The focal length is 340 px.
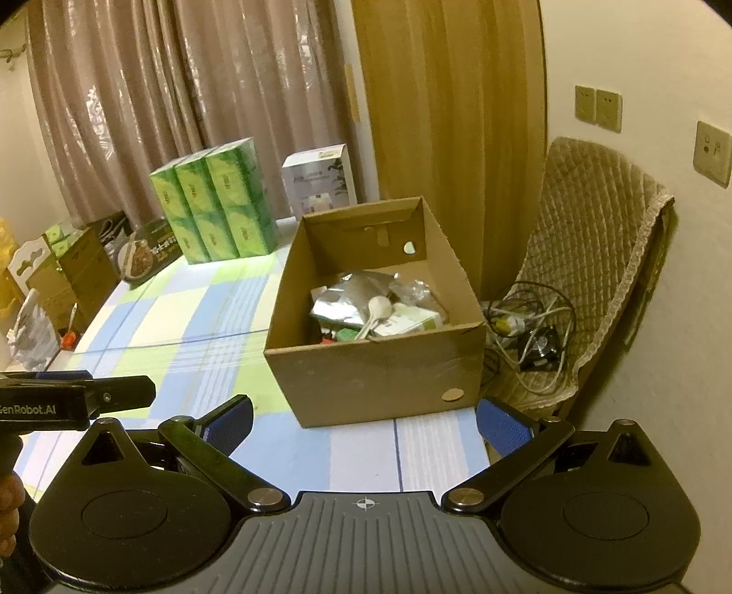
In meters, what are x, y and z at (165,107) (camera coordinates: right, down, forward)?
(-0.975, -1.030, 1.249)

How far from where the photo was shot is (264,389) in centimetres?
45.2

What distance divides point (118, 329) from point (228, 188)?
400 mm

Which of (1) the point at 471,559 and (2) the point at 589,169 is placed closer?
(1) the point at 471,559

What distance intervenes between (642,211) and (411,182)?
0.586m

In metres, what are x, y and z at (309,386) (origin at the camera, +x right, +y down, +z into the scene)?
(-0.055, 0.072, 0.343)

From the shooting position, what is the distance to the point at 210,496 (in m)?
0.053

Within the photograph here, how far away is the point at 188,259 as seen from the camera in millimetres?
785

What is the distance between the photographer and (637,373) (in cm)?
59.5

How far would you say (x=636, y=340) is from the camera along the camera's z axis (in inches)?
23.36

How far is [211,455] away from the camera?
68 millimetres

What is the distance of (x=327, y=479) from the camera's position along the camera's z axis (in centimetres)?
33.6

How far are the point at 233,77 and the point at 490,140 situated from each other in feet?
4.138

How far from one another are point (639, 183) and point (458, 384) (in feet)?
1.690

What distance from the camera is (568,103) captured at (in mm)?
629

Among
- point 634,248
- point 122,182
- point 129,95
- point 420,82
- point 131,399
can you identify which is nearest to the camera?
point 131,399

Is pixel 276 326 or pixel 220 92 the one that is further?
pixel 220 92

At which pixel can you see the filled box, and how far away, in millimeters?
[375, 370], 329 millimeters
